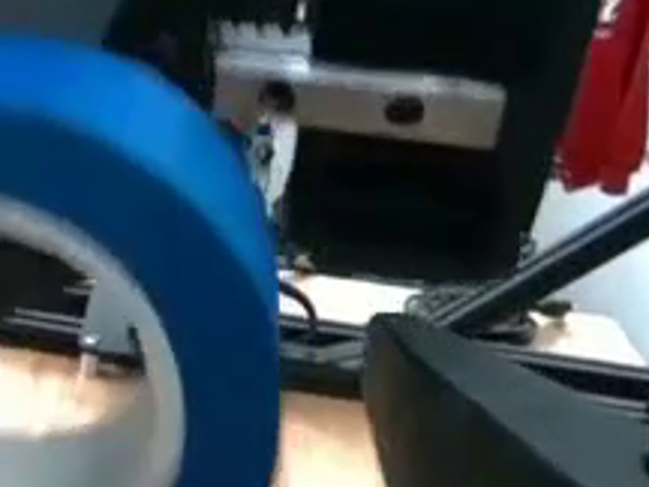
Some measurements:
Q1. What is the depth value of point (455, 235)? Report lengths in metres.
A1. 0.173 metres from the camera.

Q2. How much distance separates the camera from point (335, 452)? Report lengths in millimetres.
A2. Maybe 658 millimetres.

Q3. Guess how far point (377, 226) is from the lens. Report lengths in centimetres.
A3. 17.3 centimetres from the camera.

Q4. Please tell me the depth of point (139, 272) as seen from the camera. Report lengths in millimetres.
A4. Depth: 84 millimetres.

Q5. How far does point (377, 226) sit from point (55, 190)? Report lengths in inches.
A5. About 3.8 inches, straight-line.

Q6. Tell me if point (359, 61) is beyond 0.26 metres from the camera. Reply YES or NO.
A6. NO

